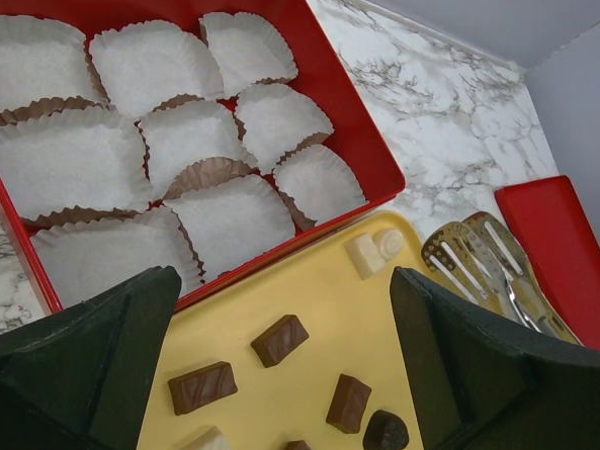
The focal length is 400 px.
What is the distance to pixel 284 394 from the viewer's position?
0.266 meters

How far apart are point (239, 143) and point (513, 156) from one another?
434mm

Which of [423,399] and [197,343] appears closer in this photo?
[423,399]

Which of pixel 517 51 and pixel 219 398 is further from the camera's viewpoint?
pixel 517 51

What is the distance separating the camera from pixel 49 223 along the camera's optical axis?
0.213 m

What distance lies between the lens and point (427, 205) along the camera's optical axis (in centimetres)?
41.8

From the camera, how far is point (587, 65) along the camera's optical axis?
0.619 meters

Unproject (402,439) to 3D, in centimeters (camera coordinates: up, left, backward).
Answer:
(-15.5, -7.4, -28.4)

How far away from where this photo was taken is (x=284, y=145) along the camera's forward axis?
0.321 m

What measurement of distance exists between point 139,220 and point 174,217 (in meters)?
0.021

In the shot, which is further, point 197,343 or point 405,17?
point 405,17

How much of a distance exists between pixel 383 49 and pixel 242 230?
31.8 cm

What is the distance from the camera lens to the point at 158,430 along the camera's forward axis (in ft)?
0.722

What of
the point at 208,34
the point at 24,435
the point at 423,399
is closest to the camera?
the point at 24,435

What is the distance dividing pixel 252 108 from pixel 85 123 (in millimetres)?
123

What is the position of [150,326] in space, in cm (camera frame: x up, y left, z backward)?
(-3.2, 4.8, -12.6)

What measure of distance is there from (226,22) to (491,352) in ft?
1.078

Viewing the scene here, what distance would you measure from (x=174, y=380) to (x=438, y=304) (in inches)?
7.07

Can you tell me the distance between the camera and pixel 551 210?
55.0 cm

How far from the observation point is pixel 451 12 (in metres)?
0.546

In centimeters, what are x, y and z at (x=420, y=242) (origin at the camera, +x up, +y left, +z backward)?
(-1.6, -11.3, -37.1)

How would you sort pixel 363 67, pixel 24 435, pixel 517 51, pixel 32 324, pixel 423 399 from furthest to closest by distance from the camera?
pixel 517 51
pixel 363 67
pixel 423 399
pixel 32 324
pixel 24 435

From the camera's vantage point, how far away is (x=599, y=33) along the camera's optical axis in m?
0.608
